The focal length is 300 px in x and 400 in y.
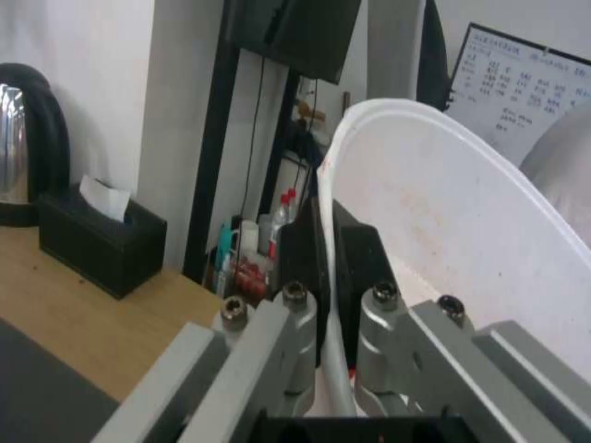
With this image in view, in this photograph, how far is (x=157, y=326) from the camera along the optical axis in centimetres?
55.9

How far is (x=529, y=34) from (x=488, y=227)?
2.41m

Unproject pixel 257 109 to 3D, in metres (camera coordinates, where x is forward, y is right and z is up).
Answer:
(1.000, -0.131, 0.284)

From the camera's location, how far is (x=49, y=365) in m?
0.44

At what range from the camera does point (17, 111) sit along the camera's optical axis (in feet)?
1.89

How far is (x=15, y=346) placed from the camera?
44.0 centimetres

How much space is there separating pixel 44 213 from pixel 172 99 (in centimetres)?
30.8

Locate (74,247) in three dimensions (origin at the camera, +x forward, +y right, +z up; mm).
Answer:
(572, -429, -37)

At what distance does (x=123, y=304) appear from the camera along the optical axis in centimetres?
57.0

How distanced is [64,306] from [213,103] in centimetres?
43.6

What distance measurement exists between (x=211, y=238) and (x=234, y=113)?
308 millimetres

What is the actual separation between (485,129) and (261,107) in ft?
5.86

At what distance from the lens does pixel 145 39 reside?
1.952 feet

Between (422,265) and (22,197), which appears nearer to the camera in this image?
(422,265)

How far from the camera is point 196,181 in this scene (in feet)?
2.55

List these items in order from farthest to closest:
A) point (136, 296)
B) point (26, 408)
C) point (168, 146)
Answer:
point (168, 146) → point (136, 296) → point (26, 408)

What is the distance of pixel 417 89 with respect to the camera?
1.30 metres

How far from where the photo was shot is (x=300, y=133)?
1.68m

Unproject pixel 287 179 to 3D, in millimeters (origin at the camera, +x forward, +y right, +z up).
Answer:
(1635, -53, 173)

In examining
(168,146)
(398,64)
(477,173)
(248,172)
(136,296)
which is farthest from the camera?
(398,64)

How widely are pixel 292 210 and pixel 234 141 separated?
338 mm

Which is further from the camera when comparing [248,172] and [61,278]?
[248,172]

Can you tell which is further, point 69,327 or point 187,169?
point 187,169
